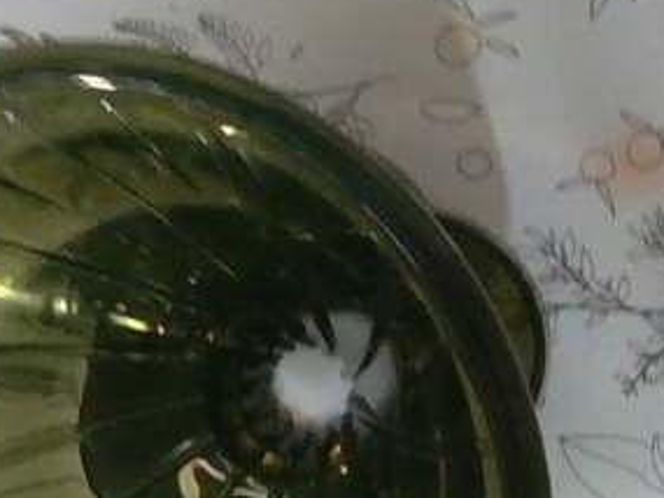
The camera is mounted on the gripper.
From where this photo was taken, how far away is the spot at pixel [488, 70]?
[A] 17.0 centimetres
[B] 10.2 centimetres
[A]
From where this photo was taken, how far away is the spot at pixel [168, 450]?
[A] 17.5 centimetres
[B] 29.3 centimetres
[A]
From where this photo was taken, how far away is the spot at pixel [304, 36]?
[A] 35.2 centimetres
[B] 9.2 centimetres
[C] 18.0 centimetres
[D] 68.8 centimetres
[C]
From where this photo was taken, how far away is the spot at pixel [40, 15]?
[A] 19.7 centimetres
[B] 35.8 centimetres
[A]
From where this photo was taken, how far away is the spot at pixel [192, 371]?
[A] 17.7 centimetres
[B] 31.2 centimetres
[A]
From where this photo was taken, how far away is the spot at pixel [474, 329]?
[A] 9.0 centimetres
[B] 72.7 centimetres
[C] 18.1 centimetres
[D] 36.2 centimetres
[A]
